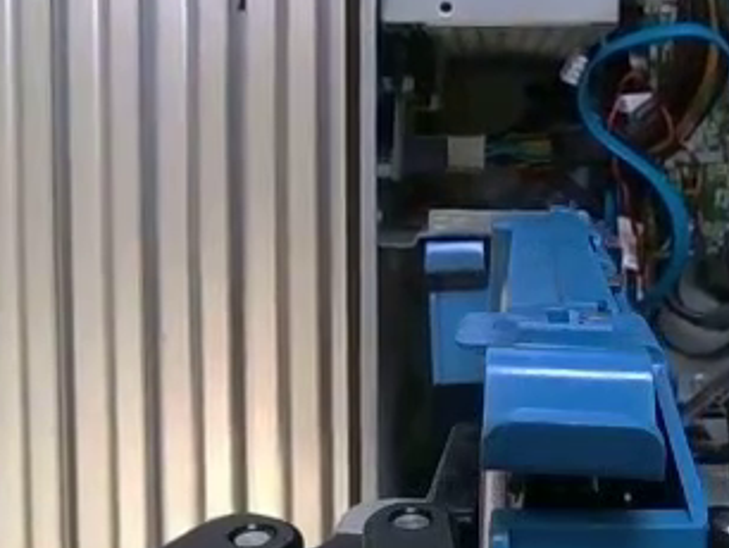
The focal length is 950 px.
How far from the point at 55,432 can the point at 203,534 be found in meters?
0.340

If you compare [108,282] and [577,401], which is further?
[108,282]

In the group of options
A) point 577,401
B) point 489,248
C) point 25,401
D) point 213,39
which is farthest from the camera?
point 25,401

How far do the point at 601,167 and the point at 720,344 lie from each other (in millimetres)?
111

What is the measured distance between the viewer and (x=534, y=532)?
10.9cm

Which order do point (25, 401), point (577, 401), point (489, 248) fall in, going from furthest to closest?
point (25, 401), point (489, 248), point (577, 401)

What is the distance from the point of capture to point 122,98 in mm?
415

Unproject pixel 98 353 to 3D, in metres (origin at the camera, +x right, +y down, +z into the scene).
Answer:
(-0.114, 0.033, 0.430)

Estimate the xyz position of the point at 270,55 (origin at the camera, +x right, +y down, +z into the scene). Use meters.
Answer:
(-0.040, -0.095, 0.409)

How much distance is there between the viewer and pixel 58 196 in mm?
423

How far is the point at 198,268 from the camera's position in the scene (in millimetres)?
423

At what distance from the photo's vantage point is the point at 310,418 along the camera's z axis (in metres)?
0.425

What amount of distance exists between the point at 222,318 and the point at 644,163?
21.1 cm

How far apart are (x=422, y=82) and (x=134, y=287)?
0.194 metres

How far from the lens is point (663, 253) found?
0.343 metres

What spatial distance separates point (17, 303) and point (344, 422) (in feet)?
0.494

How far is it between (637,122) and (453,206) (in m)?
0.074

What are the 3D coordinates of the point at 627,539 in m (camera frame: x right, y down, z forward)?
(0.030, 0.030, 0.107)

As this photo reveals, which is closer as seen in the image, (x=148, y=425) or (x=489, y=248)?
(x=489, y=248)

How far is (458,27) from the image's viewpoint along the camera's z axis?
0.242 metres

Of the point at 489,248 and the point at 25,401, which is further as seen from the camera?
the point at 25,401

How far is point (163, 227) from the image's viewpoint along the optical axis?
0.422 meters

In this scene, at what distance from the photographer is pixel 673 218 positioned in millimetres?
286
